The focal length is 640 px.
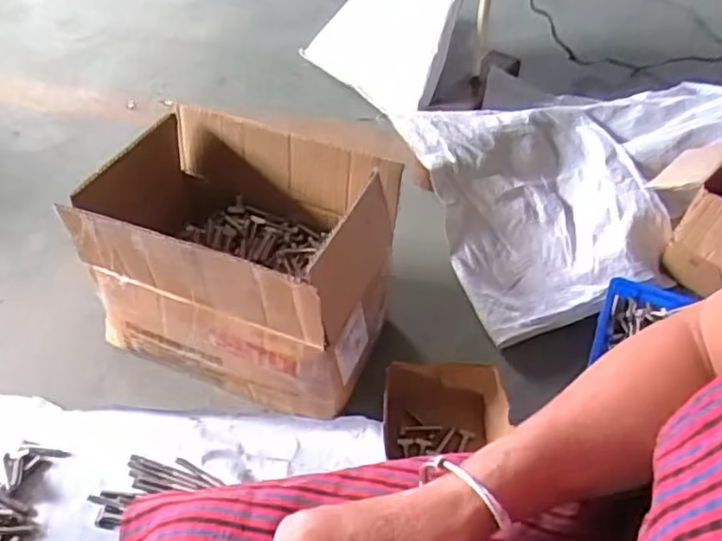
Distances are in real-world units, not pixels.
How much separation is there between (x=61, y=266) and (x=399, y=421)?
584 millimetres

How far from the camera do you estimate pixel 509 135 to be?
45.35 inches

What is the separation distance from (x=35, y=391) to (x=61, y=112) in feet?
2.398

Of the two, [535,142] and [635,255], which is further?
[535,142]

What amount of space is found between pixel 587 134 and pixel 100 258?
885 millimetres

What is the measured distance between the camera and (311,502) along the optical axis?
38.9 centimetres

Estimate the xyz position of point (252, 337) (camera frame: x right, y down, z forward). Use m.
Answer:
(-0.128, 0.079, 0.744)

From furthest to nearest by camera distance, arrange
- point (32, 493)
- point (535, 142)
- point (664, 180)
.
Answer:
1. point (535, 142)
2. point (664, 180)
3. point (32, 493)

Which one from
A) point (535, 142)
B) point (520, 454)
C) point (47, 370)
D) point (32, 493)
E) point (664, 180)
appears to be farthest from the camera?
point (535, 142)

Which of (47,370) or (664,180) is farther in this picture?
(664,180)

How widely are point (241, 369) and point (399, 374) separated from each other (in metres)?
0.200

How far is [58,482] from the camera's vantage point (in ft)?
2.529

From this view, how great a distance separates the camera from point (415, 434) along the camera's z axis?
81.3 cm

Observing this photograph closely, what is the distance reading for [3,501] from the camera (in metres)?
0.737

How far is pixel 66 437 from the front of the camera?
81.2 cm

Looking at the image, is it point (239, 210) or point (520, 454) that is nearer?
point (520, 454)

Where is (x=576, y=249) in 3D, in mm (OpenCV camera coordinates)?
(346, -34, 1028)

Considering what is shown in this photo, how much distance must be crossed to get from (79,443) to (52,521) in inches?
3.97

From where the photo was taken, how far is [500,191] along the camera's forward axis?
43.12 inches

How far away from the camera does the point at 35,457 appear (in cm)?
78.7

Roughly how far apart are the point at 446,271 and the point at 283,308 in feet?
0.934

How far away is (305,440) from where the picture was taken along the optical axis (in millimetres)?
807

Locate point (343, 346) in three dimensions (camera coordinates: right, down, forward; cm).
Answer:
(-2.1, 9.1, 76.0)
